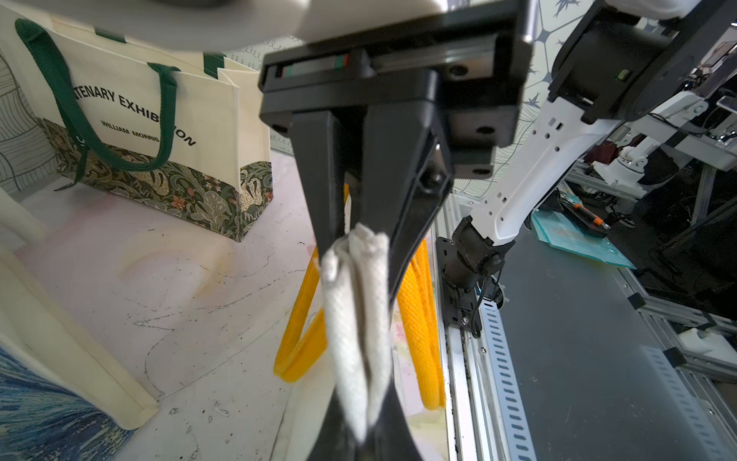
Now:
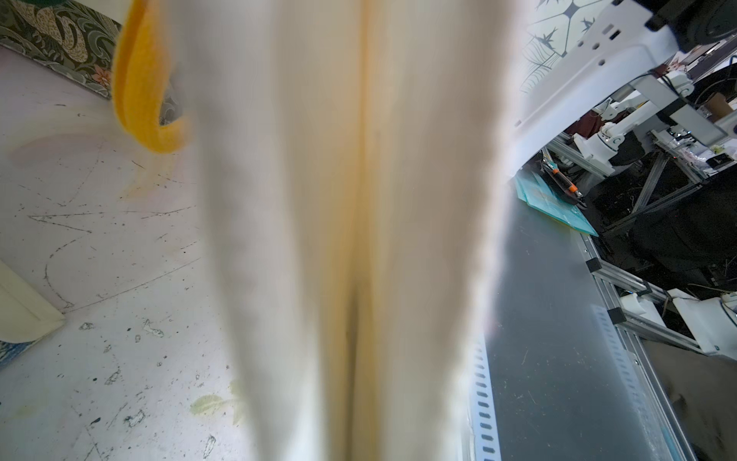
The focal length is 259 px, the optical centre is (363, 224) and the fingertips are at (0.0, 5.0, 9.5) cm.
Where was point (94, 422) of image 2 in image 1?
out of view
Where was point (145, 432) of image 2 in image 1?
out of view
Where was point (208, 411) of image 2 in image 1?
out of view
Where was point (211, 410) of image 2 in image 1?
out of view
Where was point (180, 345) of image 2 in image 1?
[242, 422]
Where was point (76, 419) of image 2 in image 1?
out of view
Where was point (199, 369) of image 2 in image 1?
[257, 444]
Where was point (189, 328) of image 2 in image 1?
[248, 407]
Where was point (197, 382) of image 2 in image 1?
[257, 457]
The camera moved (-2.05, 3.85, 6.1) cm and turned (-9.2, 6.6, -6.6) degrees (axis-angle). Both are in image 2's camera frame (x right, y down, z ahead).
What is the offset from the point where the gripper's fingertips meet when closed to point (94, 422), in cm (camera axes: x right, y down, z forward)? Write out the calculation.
Same point in image 1: out of view, so can't triangulate
Estimated depth ≈ 20.4 cm
Right of the camera ≈ -21.3 cm
Down from the camera ≈ 14.7 cm
Offset = (right, down, depth) − fingertips = (-21.3, 14.7, 20.4) − (0.0, 5.0, 9.5) = (-21.3, 9.7, 10.9) cm
Between the fingers? no
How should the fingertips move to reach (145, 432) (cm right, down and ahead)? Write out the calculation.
Same point in image 1: out of view, so can't triangulate
Estimated depth ≈ 21.2 cm
Right of the camera ≈ -17.9 cm
Down from the camera ≈ 16.0 cm
Offset = (right, down, depth) − fingertips = (-17.9, 16.0, 21.2) − (0.0, 5.0, 9.5) = (-17.9, 11.0, 11.7) cm
Between the fingers? no
